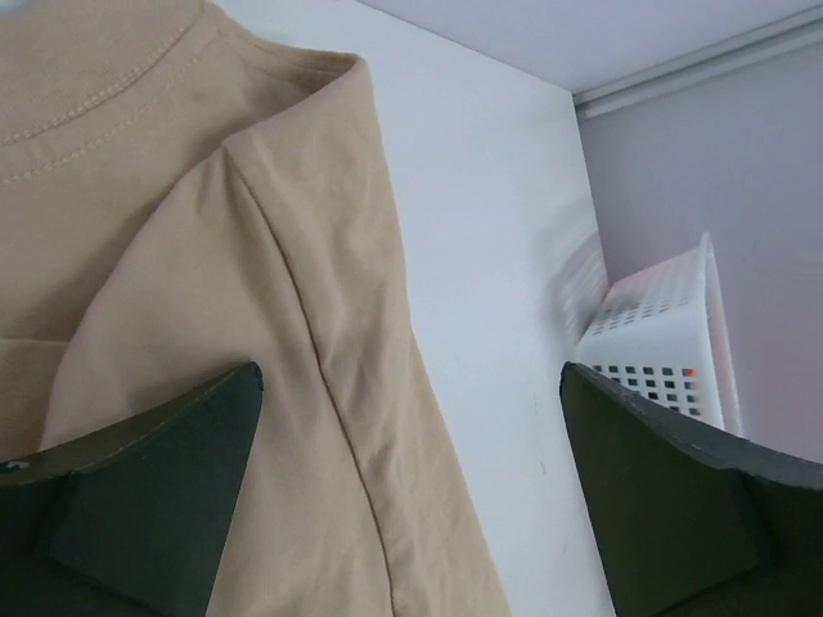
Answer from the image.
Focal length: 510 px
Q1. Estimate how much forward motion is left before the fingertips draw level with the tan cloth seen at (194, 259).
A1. approx. 2.3 cm

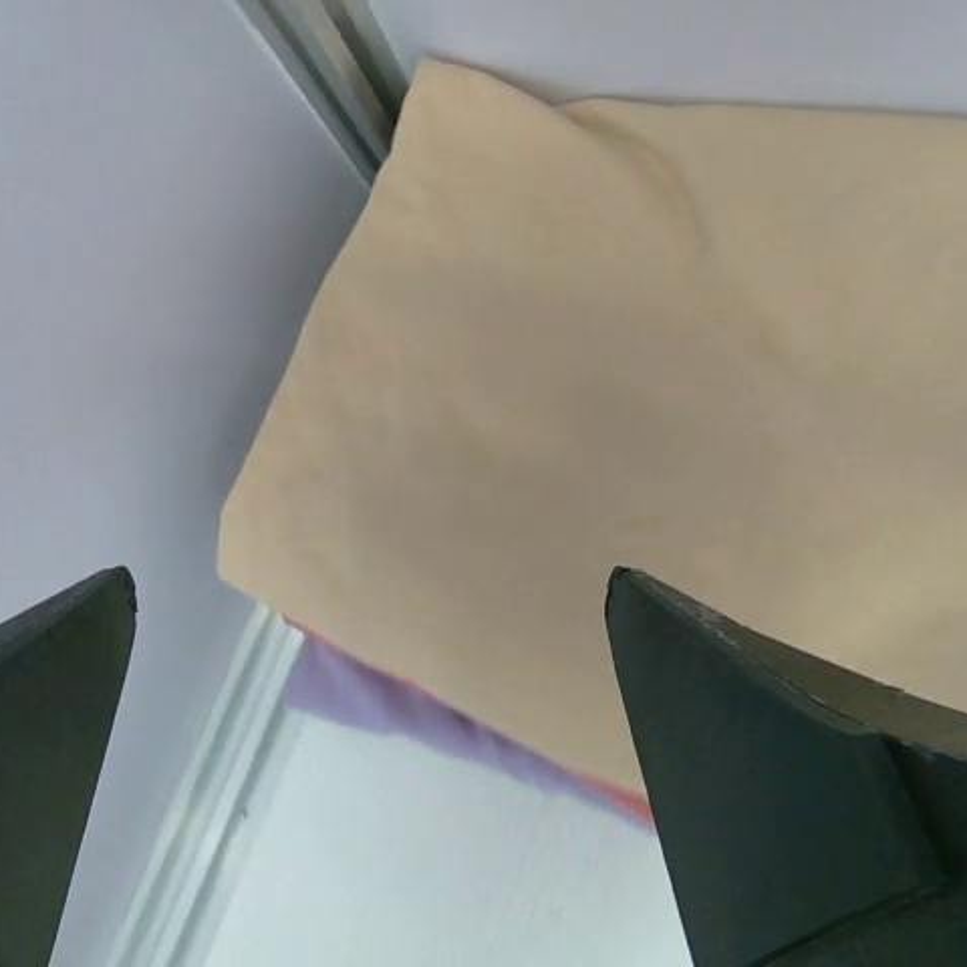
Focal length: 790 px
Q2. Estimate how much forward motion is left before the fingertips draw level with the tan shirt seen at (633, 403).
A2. approx. 13.2 cm

